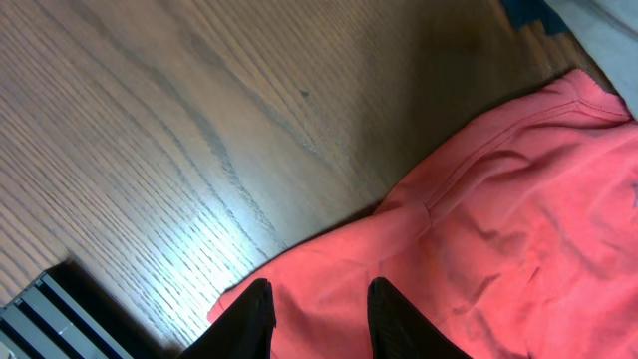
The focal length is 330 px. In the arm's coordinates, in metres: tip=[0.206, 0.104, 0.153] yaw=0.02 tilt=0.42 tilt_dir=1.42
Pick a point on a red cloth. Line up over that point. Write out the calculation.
Red cloth: at (496, 235)
Where the gripper would land: (304, 212)
Error right in the image ≈ 0.160 m
Error up in the image ≈ -0.019 m
Image right, in the arm's axes = (cos(yaw), sin(yaw)) = (cos(0.02), sin(0.02)) = (1.000, 0.020)
Image up, in the arm's axes = (-sin(yaw), cos(yaw)) = (-0.020, 1.000)
Move = error right * image right + error up * image up = 0.160 * (1.000, 0.020) + (-0.019) * (-0.020, 1.000) = (0.160, -0.016) m
Target = tip + move = (0.206, 0.104) + (0.160, -0.016) = (0.366, 0.088) m
Length of the move = sqrt(0.160^2 + (-0.016)^2) = 0.161 m
Lined up before moving (within 0.02 m)? 0.161 >= 0.02, so no
